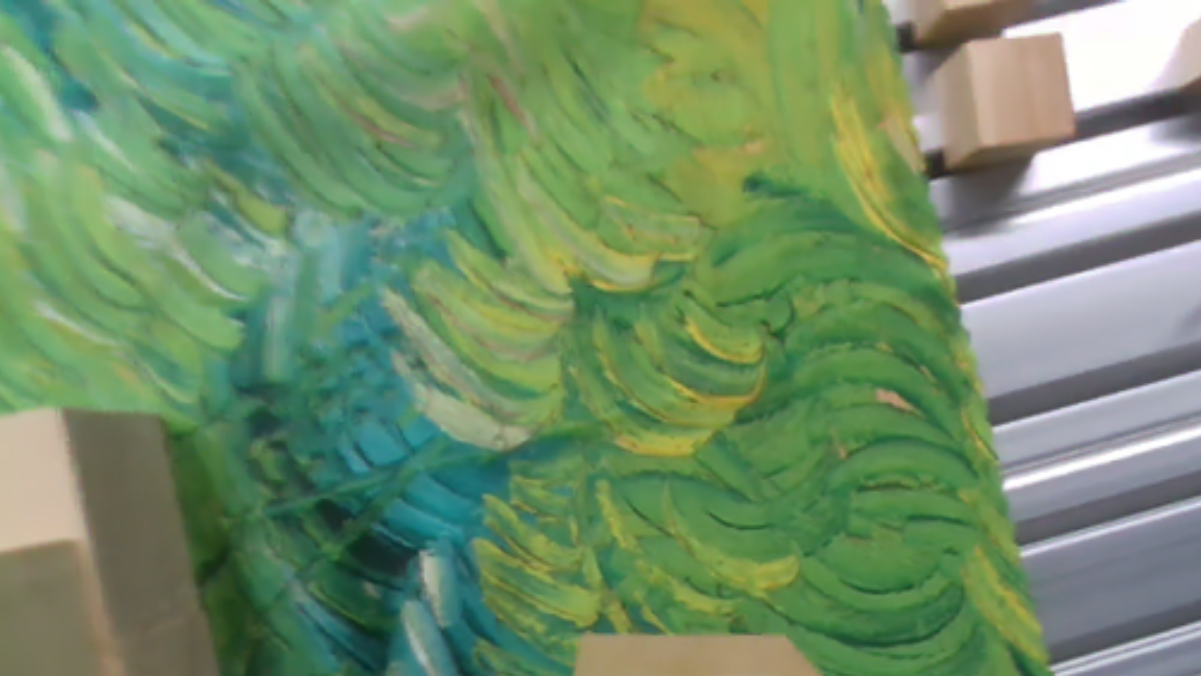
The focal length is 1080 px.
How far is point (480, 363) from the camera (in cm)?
32.6
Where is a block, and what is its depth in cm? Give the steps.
Pixel: (1000, 85)
Edges: (940, 110), (1068, 87)
Apparent size = sqrt((1068 - 940)^2 + (110 - 87)^2) = 130 px
Real size ≈ 3.7 cm
Distance = focal length * real size / apparent size = 1080 * 3.7 / 130 = 30.7 cm
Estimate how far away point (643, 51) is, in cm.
32.9
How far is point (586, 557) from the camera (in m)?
0.330
